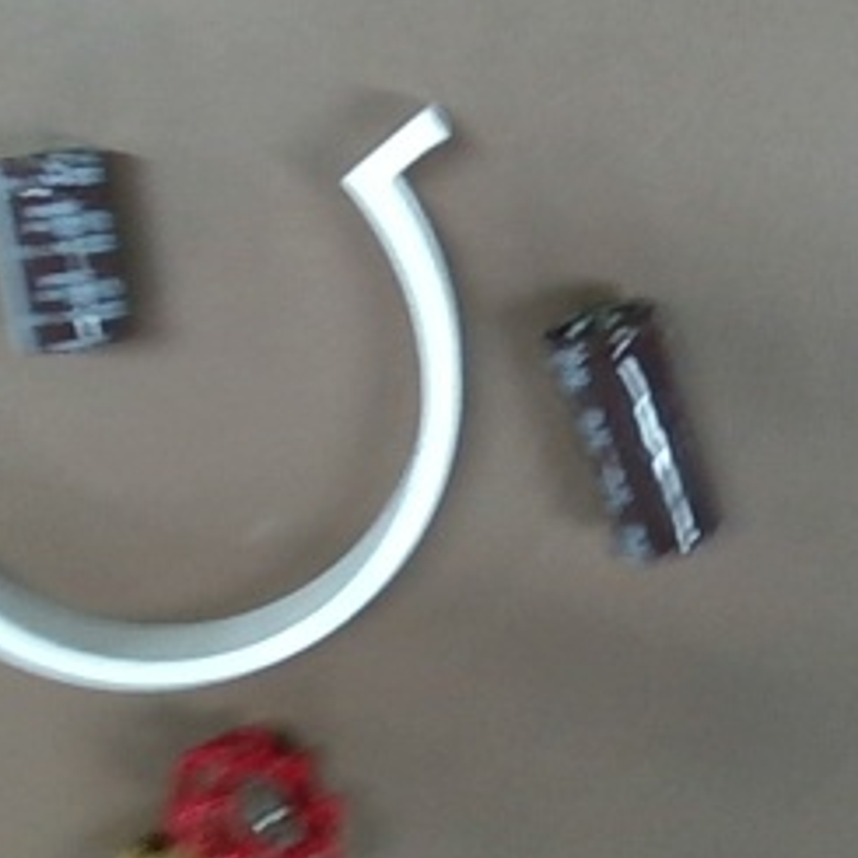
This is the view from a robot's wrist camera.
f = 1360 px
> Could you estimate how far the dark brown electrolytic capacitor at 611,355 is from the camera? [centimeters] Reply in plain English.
The distance between the lens and the dark brown electrolytic capacitor at 611,355 is 33 cm.
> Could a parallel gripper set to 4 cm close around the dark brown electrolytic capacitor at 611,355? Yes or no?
Yes
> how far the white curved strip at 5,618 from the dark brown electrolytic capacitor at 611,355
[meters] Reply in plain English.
The segment joining the white curved strip at 5,618 and the dark brown electrolytic capacitor at 611,355 has a length of 0.17 m.
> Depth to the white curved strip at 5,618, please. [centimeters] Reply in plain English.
The estimated depth of the white curved strip at 5,618 from the camera is 36 cm.
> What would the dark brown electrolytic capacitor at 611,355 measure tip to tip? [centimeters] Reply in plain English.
End to end, the dark brown electrolytic capacitor at 611,355 spans about 6 cm.
